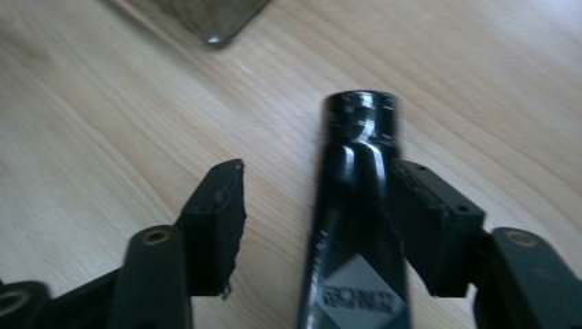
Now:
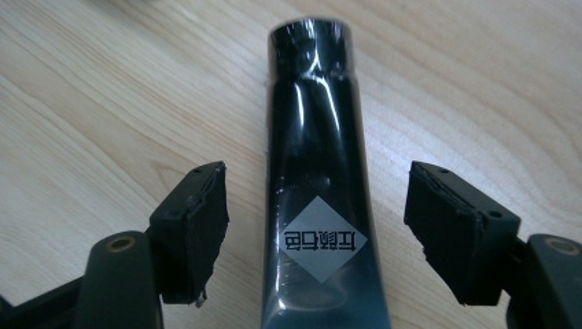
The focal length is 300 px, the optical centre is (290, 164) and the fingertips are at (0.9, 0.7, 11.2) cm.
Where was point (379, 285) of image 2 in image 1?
out of view
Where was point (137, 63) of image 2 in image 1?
[194, 107]
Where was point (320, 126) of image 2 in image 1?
[366, 187]
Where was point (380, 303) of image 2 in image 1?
out of view
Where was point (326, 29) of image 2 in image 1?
[378, 101]
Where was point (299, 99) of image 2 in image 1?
[348, 160]
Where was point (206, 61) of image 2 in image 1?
[257, 111]
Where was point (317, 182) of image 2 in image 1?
[358, 238]
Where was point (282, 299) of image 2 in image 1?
out of view
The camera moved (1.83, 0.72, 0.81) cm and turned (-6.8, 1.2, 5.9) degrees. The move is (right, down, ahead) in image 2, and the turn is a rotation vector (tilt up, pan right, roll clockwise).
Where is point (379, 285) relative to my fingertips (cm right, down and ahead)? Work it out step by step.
Match in image 1: out of view, so can't triangulate
Depth by eye ~ 12.1 cm
Right of the camera = (x - centre x) * depth / focal length = (379 - 290) * 12.1 / 300 = 3.6 cm
Down from the camera = (y - centre y) * depth / focal length = (285 - 164) * 12.1 / 300 = 4.9 cm
Offset = (right, down, depth) - fingertips = (3.6, 4.9, 12.1) - (0.9, 0.7, 11.2) = (2.7, 4.2, 0.9) cm
Would closing now pinch that exact spot? no
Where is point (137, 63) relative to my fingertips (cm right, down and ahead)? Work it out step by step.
Match in image 1: (194, 107)
Lens distortion: small
Corrected for the turn = (194, 107) rotated by (6.8, -1.2, -5.9) degrees = (177, 80)
Shift in x = 177 - 137 = 40 px
Pixels from centre = 177 - 290 = -113 px
Depth = (focal length * move right - pixels from centre * move ahead) / shift = (300 * 1.83 - (-113) * 0.81) / 40 = (549 - (-91.53)) / 40 = 640.53 / 40 = 16.0 cm
Right of the camera = (x - centre x) * depth / focal length = (137 - 290) * 16.0 / 300 = -8.2 cm
Down from the camera = (y - centre y) * depth / focal length = (63 - 164) * 16.0 / 300 = -5.4 cm
Offset = (right, down, depth) - fingertips = (-8.2, -5.4, 16.0) - (0.9, 0.7, 11.2) = (-9.1, -6.1, 4.8) cm
Would closing now pinch that exact spot? no
